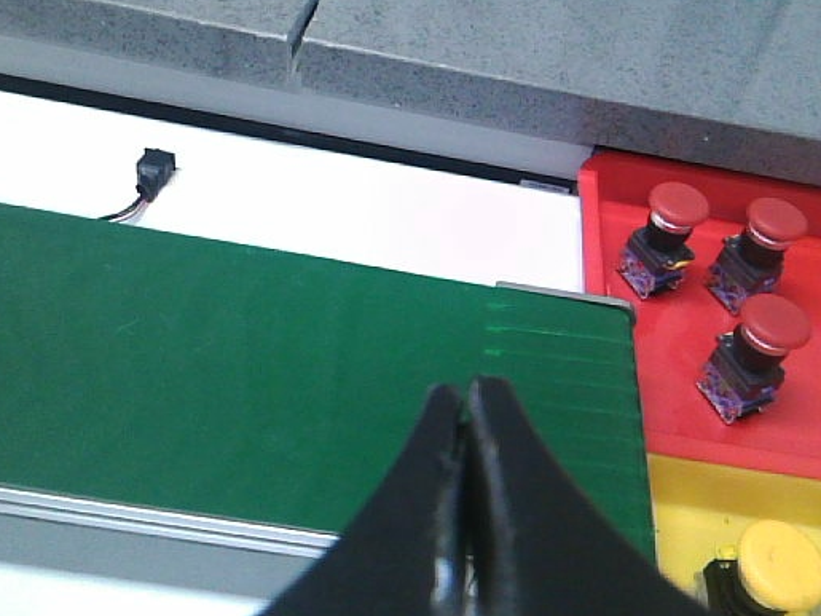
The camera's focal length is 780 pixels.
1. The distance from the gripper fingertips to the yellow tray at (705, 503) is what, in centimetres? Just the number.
35.2
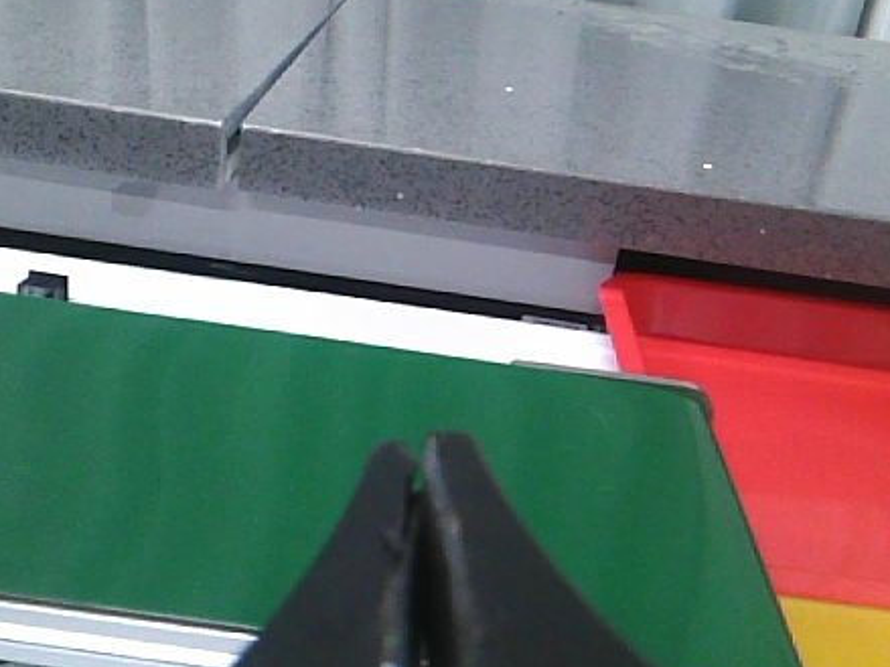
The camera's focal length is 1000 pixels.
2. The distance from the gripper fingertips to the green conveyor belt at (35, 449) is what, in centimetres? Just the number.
22.5
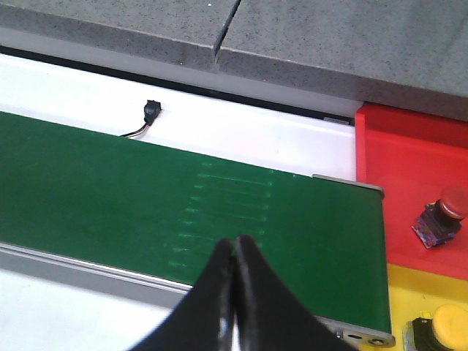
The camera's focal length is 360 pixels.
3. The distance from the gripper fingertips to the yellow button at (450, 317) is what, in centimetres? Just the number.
27.8
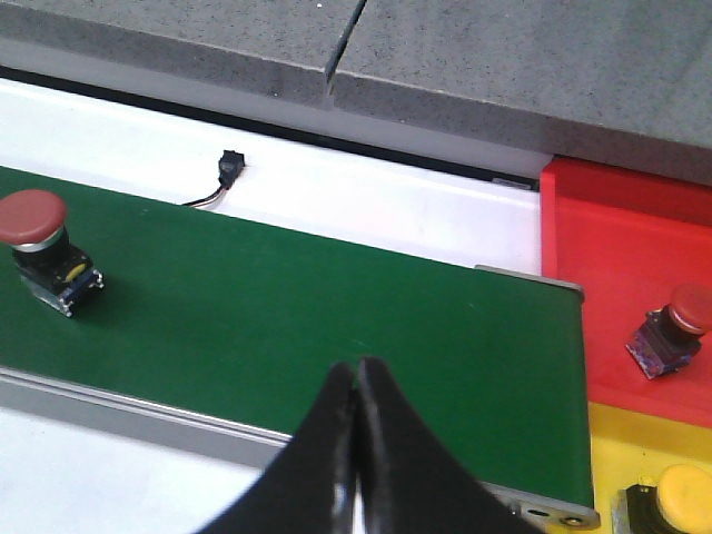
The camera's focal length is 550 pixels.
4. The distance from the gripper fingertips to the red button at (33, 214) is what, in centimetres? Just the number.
26.0
